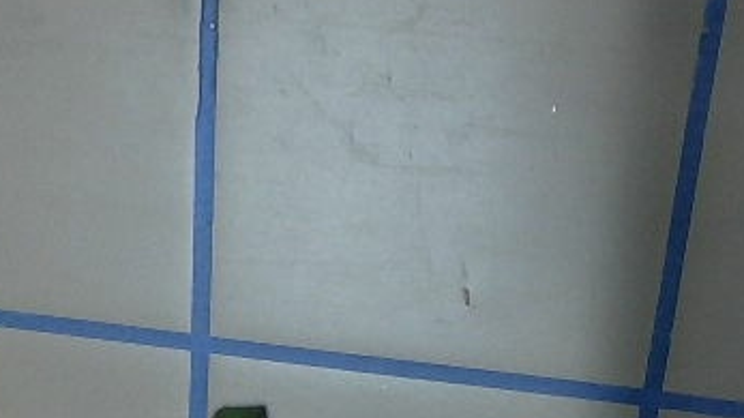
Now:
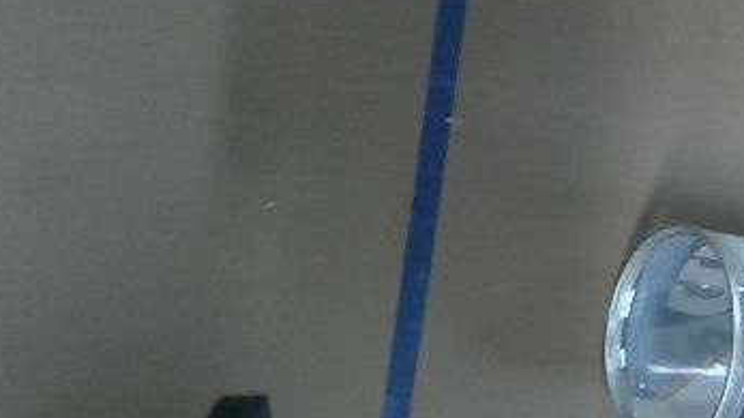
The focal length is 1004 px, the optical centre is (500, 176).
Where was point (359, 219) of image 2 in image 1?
out of view
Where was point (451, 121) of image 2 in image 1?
out of view
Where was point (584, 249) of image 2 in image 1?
out of view
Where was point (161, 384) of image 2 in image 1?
out of view
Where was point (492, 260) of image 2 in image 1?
out of view
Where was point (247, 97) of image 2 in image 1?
out of view
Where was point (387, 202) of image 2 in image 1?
out of view
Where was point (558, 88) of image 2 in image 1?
out of view
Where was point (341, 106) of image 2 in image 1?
out of view
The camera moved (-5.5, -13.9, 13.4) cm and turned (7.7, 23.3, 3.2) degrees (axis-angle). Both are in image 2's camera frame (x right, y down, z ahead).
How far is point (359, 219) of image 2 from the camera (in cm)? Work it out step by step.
In image 1: out of view, so can't triangulate
Depth by eye ≈ 32.3 cm
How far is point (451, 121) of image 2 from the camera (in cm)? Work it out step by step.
In image 1: out of view, so can't triangulate
Depth by eye ≈ 32.9 cm
